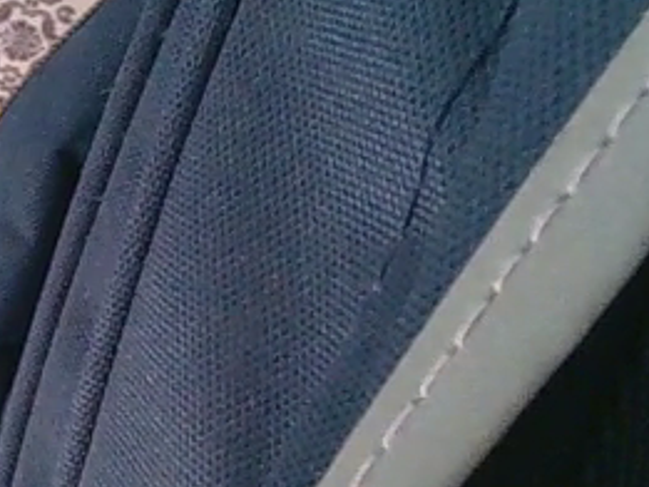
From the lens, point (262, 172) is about 10 centimetres away.
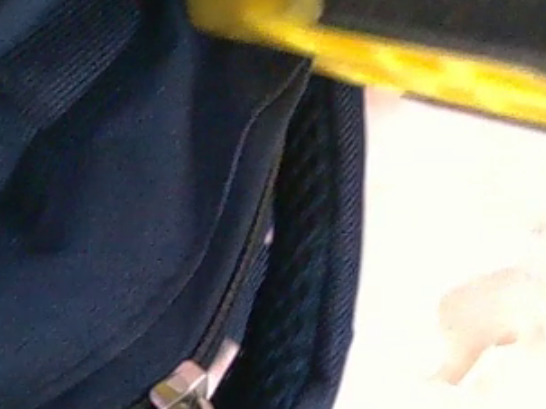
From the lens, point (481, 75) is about 8 centimetres away.
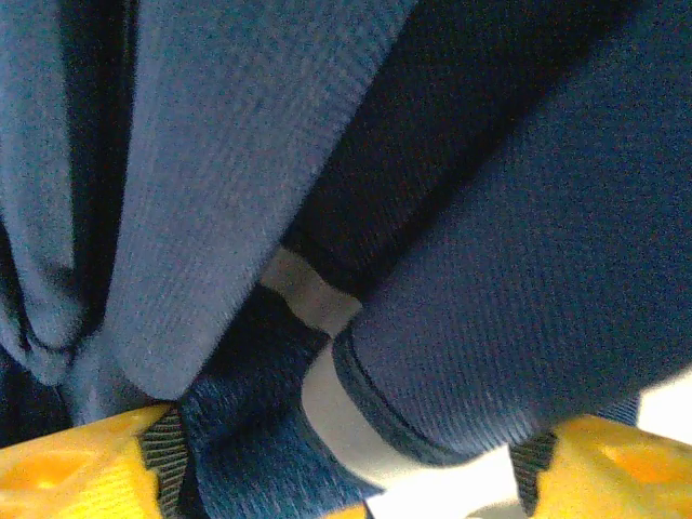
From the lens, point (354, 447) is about 7 centimetres away.
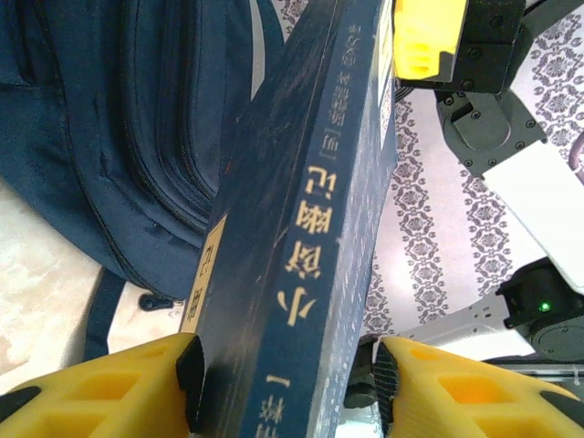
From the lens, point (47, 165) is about 23 centimetres away.
